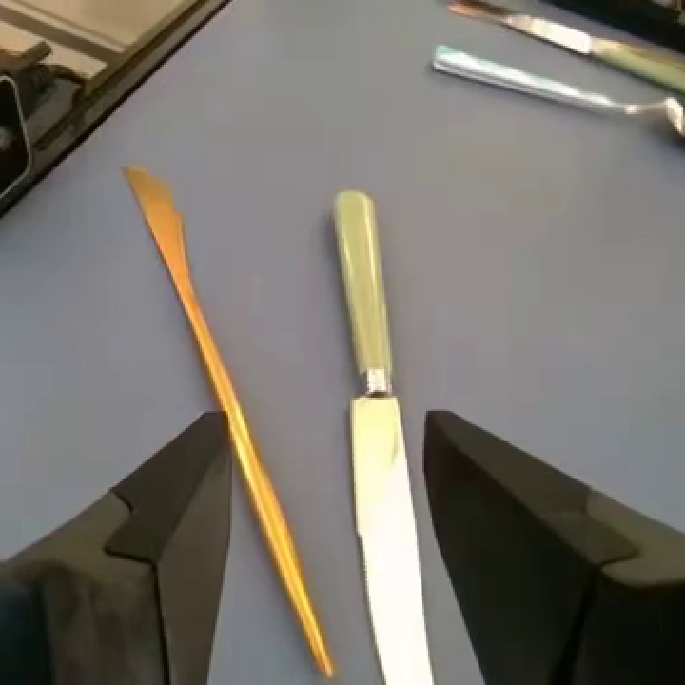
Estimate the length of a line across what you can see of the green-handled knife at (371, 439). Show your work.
True size: about 1.9 cm
Edges: (352, 442), (401, 436)
Size in pixels = sqrt((401 - 352)^2 + (442 - 436)^2) = 49 px
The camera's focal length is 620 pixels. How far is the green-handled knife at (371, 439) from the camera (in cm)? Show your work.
Depth = focal length * true size / size in pixels = 620 * 1.9 / 49 = 24.0 cm
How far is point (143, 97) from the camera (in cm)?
32.2
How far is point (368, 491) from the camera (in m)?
0.211
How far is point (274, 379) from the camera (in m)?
0.234
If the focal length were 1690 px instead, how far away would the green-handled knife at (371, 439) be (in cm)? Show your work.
Depth = focal length * true size / size in pixels = 1690 * 1.9 / 49 = 65.5 cm
